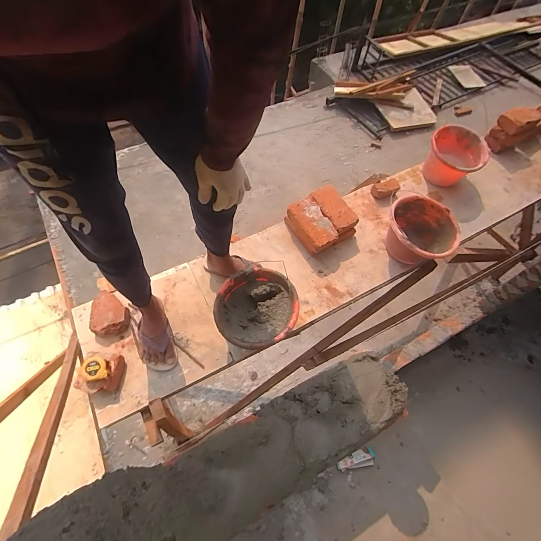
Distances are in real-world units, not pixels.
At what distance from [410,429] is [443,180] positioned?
1.537m

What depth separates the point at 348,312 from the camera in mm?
2334

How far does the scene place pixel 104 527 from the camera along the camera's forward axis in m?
0.219

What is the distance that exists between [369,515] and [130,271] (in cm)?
191.2

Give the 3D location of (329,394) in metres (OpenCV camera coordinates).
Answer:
(0.079, 0.168, 0.412)

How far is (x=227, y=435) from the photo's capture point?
382 millimetres

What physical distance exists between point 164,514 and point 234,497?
0.504 ft

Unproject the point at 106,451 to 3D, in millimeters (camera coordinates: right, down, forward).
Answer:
(-982, 1087, 1832)

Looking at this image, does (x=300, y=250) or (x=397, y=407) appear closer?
(x=397, y=407)

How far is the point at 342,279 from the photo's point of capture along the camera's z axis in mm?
1135

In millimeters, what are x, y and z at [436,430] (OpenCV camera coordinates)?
(1054, 1017, 1937)

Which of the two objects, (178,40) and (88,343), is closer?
(178,40)

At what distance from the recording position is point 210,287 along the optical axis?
107.3 centimetres

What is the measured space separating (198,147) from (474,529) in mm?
2365

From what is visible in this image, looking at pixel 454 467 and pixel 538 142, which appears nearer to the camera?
pixel 538 142

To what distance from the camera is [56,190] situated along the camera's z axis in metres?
0.508

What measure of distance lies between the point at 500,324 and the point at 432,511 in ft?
4.555

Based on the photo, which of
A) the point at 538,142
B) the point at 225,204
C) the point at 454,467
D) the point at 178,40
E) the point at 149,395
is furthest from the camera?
the point at 454,467

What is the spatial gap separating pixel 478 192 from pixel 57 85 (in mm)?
1539

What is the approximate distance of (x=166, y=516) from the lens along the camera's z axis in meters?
0.230

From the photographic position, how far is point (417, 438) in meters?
1.913

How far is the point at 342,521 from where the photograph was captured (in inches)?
66.50

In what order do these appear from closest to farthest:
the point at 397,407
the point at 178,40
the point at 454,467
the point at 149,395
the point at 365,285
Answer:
the point at 397,407 < the point at 178,40 < the point at 149,395 < the point at 365,285 < the point at 454,467
